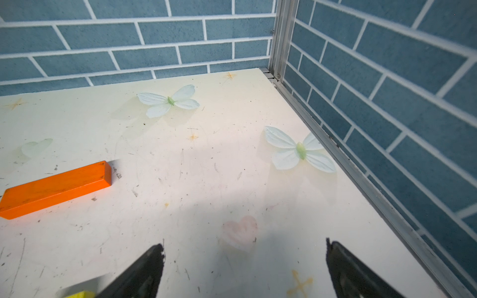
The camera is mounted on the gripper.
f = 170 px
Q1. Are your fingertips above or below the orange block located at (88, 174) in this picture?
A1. Below

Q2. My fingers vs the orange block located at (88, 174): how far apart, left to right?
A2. Left: 17.2 centimetres

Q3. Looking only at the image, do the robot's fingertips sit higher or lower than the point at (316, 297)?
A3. Higher

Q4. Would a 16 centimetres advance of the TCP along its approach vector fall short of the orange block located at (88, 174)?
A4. No

